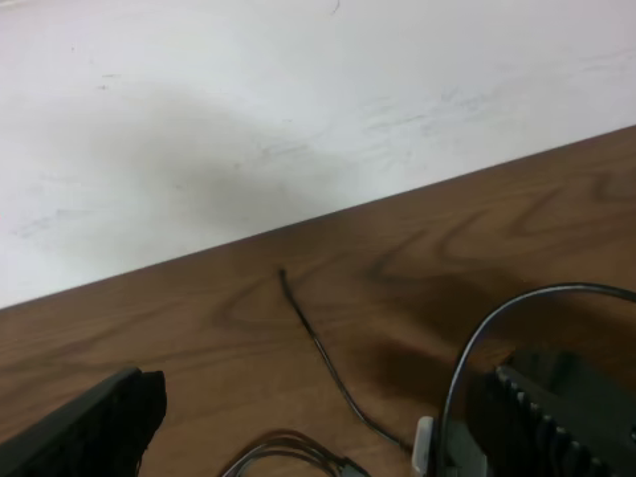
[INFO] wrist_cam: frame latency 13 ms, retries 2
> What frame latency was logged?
13 ms
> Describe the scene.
A brown wood-grain surface meets a scuffed white surface along a slanted edge. Thin black cables lie on the wood, some of them looped together near the bottom. Dark gripper parts show at the lower left and lower right.
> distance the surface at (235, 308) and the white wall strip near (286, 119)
Just about 24.3 cm.
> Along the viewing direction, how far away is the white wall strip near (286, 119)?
Somewhere near 43.5 cm.
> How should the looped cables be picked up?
Gently, without pulling or kinking them.
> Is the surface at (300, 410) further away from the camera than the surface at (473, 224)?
no
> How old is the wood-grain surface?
I can't tell its age from a photo.
